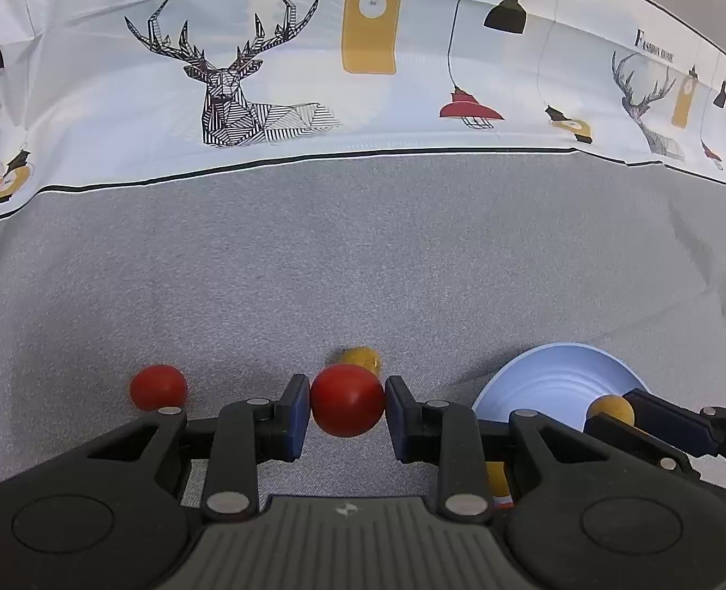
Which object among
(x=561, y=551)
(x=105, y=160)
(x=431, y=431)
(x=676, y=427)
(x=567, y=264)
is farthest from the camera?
(x=567, y=264)

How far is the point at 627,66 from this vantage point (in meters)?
0.455

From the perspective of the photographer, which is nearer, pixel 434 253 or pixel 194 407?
pixel 194 407

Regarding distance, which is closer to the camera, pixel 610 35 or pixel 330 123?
pixel 330 123

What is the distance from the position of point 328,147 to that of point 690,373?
16.47 inches

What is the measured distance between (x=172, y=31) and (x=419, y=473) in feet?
1.447

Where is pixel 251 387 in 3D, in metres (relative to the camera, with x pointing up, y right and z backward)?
(-0.057, -0.068, -0.237)

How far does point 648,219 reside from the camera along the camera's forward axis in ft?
1.279

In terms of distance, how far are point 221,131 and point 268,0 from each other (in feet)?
0.494

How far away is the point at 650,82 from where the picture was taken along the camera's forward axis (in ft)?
1.581

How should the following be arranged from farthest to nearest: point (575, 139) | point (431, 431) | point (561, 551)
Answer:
point (575, 139)
point (431, 431)
point (561, 551)

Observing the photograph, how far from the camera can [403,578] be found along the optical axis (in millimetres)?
46

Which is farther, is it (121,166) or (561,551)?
(121,166)

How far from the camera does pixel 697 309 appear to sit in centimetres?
34.7

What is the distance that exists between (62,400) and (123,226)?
136mm

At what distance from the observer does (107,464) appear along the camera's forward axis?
63mm

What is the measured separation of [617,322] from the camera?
1.031ft

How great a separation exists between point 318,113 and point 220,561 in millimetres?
378

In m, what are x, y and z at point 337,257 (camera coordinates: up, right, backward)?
(0.026, -0.018, -0.289)

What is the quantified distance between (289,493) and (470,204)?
269mm

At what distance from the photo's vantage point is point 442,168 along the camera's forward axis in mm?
352

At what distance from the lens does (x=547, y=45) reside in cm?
41.9

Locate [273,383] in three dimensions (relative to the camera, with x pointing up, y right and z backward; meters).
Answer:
(-0.055, -0.055, -0.241)
